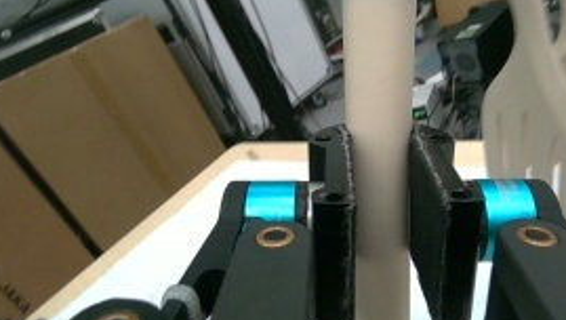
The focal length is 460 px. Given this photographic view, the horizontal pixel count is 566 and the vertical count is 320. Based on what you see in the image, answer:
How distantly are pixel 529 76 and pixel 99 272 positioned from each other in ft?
2.105

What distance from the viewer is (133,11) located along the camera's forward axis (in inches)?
89.52

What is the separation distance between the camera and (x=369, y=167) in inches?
3.51

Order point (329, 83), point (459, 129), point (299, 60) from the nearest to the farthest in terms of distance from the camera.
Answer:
point (459, 129)
point (299, 60)
point (329, 83)

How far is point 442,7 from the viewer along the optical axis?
2.522 meters

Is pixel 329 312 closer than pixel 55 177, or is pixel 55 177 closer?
pixel 329 312

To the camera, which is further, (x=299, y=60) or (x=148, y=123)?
(x=299, y=60)

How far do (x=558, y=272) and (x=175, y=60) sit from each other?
2283 millimetres

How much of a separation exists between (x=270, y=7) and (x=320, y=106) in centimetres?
61.4

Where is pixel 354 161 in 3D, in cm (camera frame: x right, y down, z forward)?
(1.4, 0.0, 9.0)

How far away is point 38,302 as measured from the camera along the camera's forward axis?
1.909 meters

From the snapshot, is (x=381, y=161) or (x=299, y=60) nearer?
(x=381, y=161)

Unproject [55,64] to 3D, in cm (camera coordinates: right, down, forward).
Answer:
(-89.2, -38.1, 189.4)

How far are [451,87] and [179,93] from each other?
1.221 m

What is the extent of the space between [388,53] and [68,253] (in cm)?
212.4

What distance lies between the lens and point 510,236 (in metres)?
0.063

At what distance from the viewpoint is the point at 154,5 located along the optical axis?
221.8 centimetres

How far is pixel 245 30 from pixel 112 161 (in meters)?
0.888

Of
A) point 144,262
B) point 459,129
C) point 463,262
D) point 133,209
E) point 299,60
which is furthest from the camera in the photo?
point 299,60

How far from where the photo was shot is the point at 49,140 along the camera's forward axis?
1889 mm

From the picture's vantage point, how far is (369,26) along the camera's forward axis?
0.082m

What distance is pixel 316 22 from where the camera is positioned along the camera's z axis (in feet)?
9.947

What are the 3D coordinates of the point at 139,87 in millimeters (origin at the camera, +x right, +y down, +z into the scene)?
(-621, -320, 2071)
